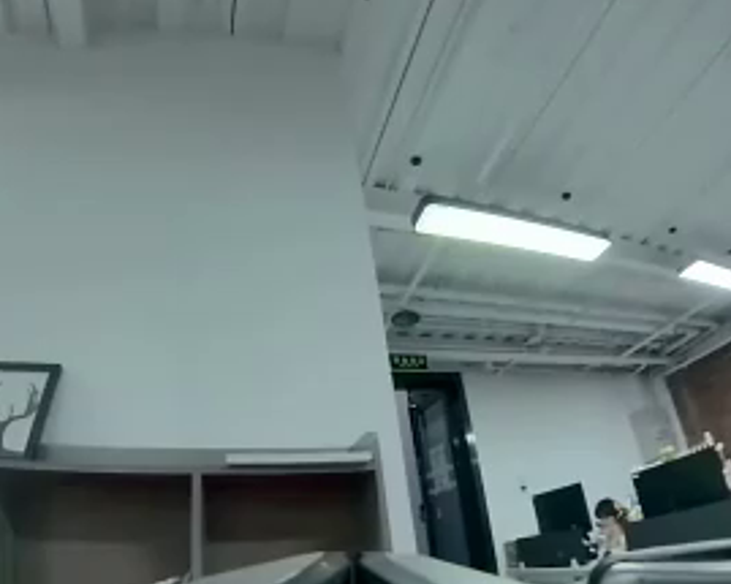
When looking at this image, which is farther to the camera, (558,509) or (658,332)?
(658,332)

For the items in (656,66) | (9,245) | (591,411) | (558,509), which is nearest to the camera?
(9,245)

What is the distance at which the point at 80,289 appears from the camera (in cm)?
70.4

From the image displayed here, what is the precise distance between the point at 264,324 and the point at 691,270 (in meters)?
3.04

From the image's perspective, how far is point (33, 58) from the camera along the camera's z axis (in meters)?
1.10

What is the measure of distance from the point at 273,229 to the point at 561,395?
408.9 cm

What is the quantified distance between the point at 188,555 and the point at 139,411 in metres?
0.25

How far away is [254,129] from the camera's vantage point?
1119 mm

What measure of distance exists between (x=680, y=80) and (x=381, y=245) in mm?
1812

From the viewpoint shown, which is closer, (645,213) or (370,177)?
(370,177)

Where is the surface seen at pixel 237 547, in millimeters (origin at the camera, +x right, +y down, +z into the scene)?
(-192, 385, 529)

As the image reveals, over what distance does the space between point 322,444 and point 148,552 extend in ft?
1.09

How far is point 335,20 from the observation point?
4.740ft

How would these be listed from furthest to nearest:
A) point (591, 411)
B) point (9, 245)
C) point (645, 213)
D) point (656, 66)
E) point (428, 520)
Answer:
1. point (591, 411)
2. point (428, 520)
3. point (645, 213)
4. point (656, 66)
5. point (9, 245)

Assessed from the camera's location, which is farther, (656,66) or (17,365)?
(656,66)

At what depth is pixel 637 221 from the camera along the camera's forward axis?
101.59 inches

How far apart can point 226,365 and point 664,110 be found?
2391 millimetres

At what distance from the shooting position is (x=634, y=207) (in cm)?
245.3

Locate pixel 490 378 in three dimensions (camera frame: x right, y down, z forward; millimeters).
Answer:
(1249, 848, 3925)

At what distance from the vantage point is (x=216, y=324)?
74.5 cm

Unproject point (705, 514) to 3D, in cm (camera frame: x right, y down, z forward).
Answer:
(173.1, 105.9, 154.7)

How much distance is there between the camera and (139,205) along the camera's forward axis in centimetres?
85.9

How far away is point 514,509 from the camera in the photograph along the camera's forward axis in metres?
3.24
